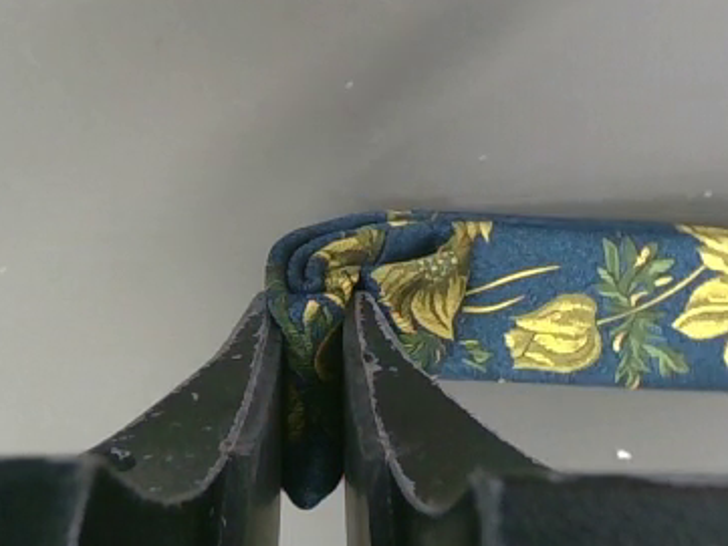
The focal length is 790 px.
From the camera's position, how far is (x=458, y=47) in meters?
0.165

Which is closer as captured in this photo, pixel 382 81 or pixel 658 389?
pixel 382 81

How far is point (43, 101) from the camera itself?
0.520 feet

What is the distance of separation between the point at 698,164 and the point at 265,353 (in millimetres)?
117

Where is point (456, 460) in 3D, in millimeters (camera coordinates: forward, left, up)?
(78, -9, -18)

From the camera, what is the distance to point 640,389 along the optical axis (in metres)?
0.193

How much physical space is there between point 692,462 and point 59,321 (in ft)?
0.507

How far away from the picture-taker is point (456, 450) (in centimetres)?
8.1

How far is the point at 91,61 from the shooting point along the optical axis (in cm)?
15.7

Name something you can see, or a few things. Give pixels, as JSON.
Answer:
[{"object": "tie", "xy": [702, 309]}]

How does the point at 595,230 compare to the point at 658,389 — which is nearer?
the point at 595,230

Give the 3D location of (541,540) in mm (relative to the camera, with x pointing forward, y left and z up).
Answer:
(34, -7, -11)

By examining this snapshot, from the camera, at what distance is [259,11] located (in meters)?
0.158

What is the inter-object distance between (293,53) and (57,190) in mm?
58

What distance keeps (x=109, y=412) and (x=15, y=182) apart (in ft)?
0.183

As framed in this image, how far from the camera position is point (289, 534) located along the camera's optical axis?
0.636 feet

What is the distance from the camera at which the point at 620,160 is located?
0.176 m
